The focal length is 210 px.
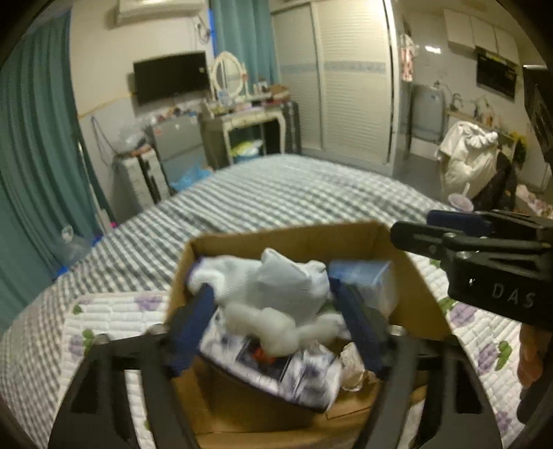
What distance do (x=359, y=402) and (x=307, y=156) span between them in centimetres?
266.4

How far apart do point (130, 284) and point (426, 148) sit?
11.156ft

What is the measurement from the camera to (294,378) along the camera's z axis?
12.2cm

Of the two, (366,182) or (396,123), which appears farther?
(396,123)

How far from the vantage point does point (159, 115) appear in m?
1.45

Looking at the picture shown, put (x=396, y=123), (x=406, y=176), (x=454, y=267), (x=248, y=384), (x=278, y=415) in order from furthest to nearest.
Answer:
1. (x=406, y=176)
2. (x=396, y=123)
3. (x=278, y=415)
4. (x=248, y=384)
5. (x=454, y=267)

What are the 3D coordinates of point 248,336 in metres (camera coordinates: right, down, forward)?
(-0.019, 0.078, 0.145)

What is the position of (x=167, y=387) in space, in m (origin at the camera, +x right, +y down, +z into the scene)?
(-0.032, 0.047, 0.046)

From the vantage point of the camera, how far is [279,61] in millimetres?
2016

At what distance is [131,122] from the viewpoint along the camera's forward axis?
1342mm

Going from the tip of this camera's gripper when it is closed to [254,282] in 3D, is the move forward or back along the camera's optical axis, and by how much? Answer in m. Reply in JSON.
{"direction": "forward", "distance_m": 0.030}

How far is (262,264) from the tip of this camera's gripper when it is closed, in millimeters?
36

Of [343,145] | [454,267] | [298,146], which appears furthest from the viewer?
[298,146]

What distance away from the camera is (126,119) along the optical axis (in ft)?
4.24

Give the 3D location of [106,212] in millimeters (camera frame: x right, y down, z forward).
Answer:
(-1467, -174, 1443)

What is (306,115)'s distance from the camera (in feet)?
7.33

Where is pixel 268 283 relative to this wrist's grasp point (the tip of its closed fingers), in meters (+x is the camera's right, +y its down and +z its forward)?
(-0.004, 0.003, 0.025)

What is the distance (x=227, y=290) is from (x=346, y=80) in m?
2.31

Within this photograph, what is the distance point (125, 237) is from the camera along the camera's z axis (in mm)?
352

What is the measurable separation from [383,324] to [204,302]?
86 millimetres

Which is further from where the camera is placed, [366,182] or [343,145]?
[343,145]

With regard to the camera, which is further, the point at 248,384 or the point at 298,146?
the point at 298,146

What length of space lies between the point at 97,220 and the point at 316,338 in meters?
1.96

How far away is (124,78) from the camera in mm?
1091

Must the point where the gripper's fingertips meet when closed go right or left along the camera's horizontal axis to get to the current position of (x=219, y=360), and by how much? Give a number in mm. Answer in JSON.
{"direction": "left", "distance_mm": 39}

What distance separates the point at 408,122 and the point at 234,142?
7.191ft

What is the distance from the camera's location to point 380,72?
138.6 centimetres
